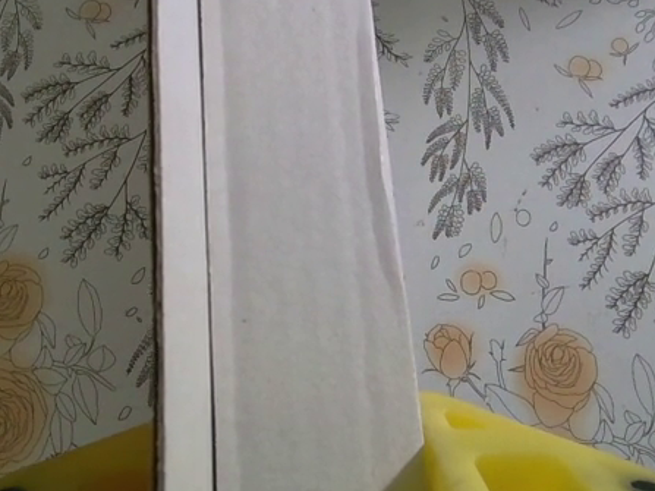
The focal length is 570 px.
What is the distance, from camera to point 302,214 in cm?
7.1

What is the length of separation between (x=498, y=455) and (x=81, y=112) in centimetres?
20.5

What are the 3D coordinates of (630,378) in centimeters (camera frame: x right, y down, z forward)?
(10.7, 4.7, 20.5)

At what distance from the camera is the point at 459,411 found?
3.36 inches

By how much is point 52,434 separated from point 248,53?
6.89 inches

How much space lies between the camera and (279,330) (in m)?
0.068

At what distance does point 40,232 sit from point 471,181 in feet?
0.537

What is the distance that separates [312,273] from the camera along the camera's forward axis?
0.071 m

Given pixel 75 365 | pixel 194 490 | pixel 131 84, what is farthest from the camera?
pixel 131 84

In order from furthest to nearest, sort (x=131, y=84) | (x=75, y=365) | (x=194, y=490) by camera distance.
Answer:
(x=131, y=84) > (x=75, y=365) > (x=194, y=490)

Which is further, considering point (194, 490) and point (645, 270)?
point (645, 270)

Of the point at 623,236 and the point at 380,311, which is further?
the point at 623,236

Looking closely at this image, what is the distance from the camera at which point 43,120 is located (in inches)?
8.63

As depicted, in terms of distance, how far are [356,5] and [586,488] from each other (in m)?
0.067

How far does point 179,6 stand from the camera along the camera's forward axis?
0.226ft

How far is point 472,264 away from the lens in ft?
0.695

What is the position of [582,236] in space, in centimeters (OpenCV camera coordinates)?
(9.5, -0.3, 21.5)

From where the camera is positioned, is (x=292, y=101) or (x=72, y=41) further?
(x=72, y=41)

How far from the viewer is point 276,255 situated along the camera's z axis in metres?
0.070

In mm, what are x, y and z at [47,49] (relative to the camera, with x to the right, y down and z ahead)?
(-114, -80, 225)

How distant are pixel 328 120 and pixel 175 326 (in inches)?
1.28

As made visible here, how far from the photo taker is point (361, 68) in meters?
0.077
